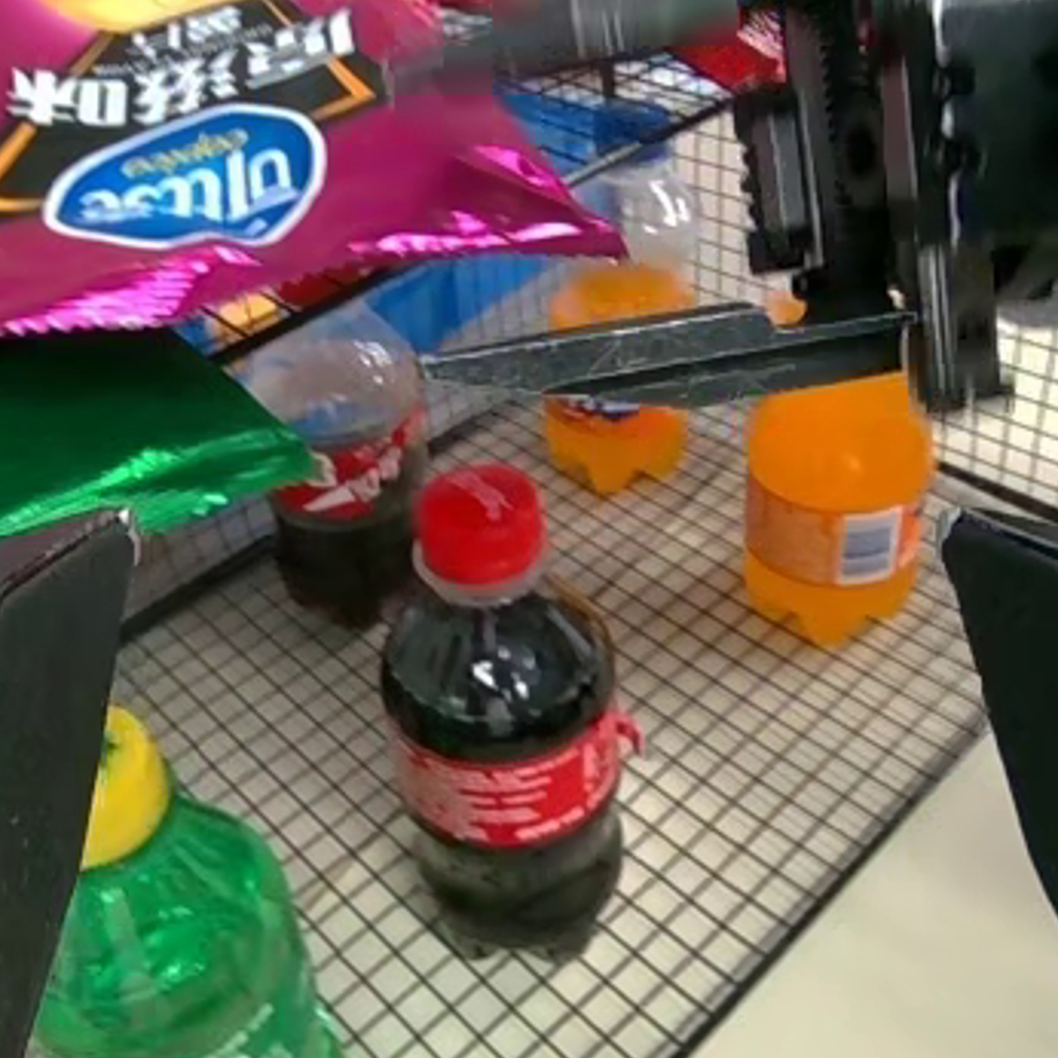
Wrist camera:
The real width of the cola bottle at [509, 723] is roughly 2 in.
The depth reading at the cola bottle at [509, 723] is 11 in.
